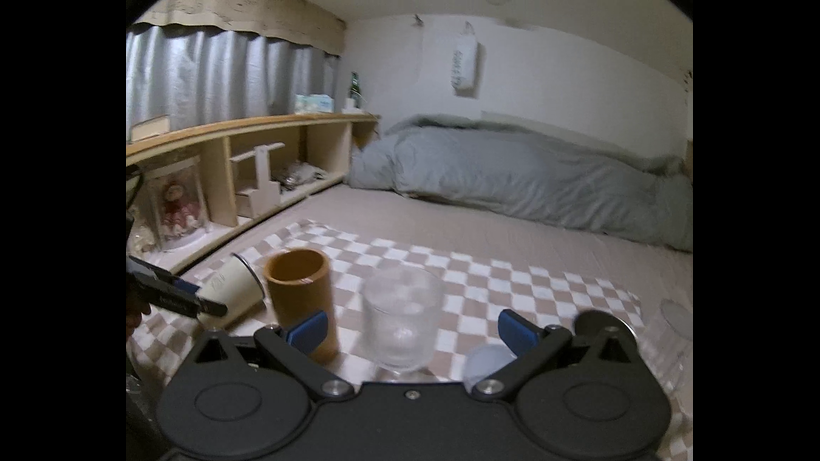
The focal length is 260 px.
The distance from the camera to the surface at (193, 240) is 50.4 cm.
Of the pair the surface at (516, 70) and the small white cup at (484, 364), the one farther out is the surface at (516, 70).
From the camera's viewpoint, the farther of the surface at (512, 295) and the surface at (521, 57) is the surface at (521, 57).
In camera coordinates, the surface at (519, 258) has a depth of 71.5 cm.
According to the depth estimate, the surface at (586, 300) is 40.5 cm from the camera.
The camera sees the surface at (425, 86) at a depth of 125.3 cm.
